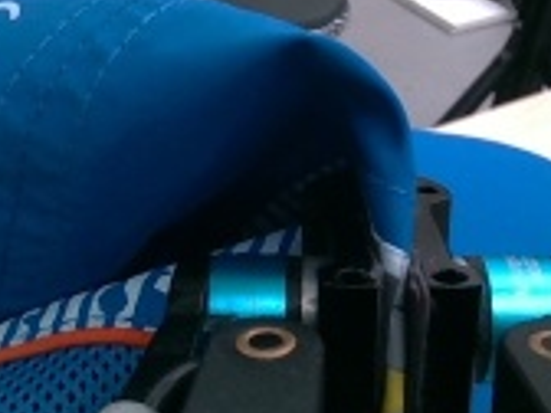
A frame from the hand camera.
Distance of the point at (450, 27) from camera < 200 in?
Yes.

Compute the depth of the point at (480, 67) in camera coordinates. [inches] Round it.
86 in.

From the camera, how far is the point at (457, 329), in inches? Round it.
3 in.

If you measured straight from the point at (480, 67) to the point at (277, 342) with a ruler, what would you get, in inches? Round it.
89 in.

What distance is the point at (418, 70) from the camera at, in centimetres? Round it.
215 cm.

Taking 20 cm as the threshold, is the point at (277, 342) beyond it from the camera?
No.

